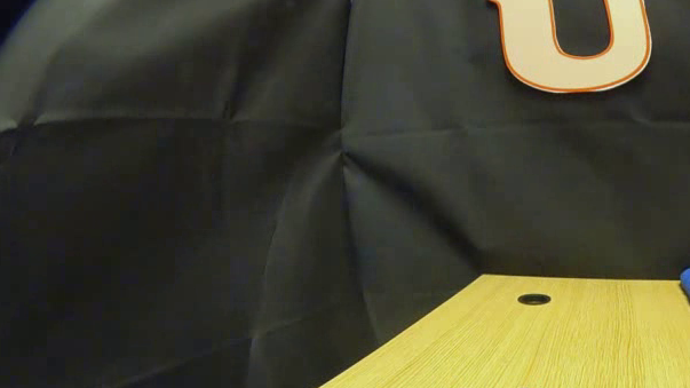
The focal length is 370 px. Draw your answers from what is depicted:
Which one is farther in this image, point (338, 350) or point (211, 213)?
point (338, 350)

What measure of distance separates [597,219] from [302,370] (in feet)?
2.053

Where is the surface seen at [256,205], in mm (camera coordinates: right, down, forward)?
(-145, 17, 588)

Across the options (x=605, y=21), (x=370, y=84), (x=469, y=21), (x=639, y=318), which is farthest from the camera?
(x=370, y=84)

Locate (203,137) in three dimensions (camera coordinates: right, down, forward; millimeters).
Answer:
(-218, -97, 517)

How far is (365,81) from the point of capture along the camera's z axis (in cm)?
75.1

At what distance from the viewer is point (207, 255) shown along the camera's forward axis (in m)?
0.514

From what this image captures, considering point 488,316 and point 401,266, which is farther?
point 401,266

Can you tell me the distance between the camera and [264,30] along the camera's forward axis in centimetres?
59.3

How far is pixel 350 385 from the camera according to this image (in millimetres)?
314

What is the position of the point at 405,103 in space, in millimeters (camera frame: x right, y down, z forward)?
(110, -207, 715)

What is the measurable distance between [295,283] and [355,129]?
365 mm

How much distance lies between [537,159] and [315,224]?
1.407 ft

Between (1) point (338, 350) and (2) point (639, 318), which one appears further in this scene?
(1) point (338, 350)

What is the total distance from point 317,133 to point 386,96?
163 mm

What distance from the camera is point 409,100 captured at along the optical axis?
2.334ft

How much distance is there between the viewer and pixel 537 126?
1.904ft

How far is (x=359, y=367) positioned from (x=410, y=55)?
645mm

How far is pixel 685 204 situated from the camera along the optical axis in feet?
1.355

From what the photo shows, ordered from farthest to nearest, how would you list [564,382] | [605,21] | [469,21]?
[469,21], [605,21], [564,382]

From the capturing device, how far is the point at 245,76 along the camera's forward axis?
571mm

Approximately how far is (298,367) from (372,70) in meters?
0.669

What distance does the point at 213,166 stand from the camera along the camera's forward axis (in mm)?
530
